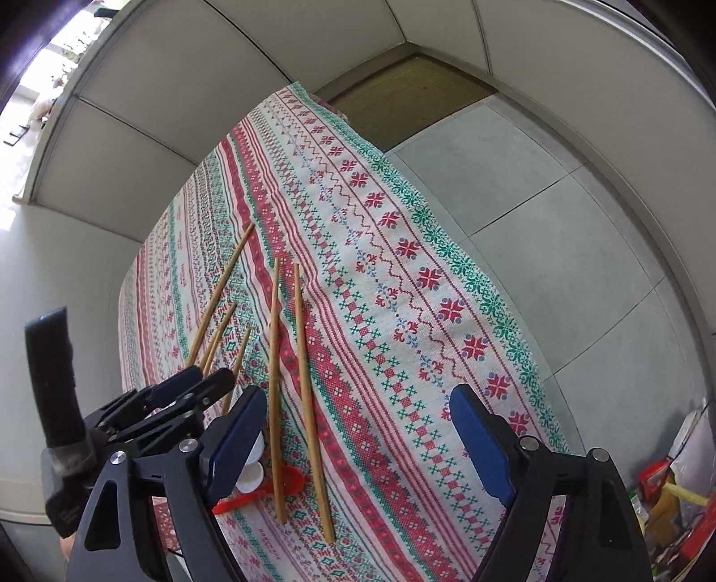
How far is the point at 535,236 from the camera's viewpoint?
1.426 feet

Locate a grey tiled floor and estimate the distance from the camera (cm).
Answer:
(537,187), 44.1 cm

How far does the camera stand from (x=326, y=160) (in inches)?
9.57

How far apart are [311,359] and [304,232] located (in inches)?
4.48

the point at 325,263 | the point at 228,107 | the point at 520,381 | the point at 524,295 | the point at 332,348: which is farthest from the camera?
the point at 228,107

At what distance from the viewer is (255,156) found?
0.992 ft

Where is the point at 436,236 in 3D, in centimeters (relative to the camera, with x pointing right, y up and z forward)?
(5.7, 5.8, 19.5)

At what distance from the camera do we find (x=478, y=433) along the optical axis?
0.084m

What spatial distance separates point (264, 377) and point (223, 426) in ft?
0.494

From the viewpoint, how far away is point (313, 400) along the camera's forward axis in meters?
0.206

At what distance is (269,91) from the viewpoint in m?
0.597

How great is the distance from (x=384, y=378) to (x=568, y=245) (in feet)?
1.548

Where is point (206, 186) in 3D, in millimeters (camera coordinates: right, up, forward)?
(-241, 202, 352)

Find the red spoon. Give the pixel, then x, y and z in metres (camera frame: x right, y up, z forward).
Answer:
[286,485], at (-0.063, -0.147, 0.198)

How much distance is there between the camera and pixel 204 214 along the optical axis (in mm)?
331

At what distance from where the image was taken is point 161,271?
14.59 inches

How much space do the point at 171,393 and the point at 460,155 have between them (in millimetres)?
670

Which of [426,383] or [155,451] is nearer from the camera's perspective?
[155,451]

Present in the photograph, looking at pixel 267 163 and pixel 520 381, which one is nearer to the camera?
pixel 520 381
